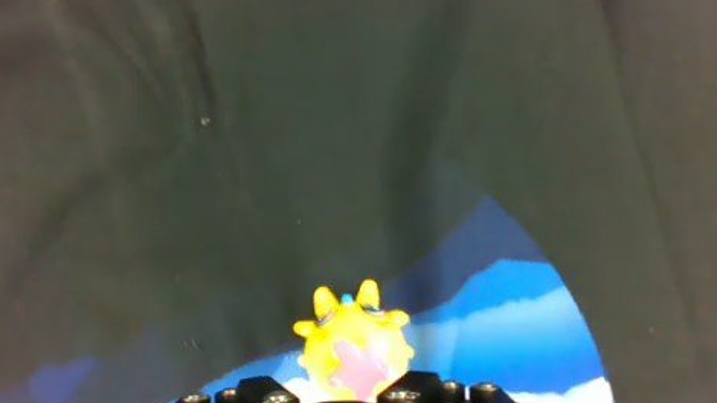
Input: Looking at this photo, what's the depth of point 337,81?
Output: The camera's distance to point 337,81 comes out to 34.5 centimetres.
Input: Estimate how far from the lens point 583,252 is.
Output: Measured from the camera, point 583,252 is 35.1 centimetres away.
Input: Please report the distance between the lens and point 601,154.
Output: The depth of point 601,154 is 35.3 centimetres.
Input: Tell me the distance from the camera to point 151,206.
Output: In camera coordinates, point 151,206 has a depth of 33.7 centimetres.
Input: What's the camera depth reading for point 353,74?
Output: Point 353,74 sits 34.6 centimetres from the camera.
Input: Depth reading at point 241,292?
Output: The camera sees point 241,292 at a depth of 33.8 centimetres.
Input: Depth to point 546,353, please.
Output: The camera's distance to point 546,353 comes out to 34.8 centimetres.
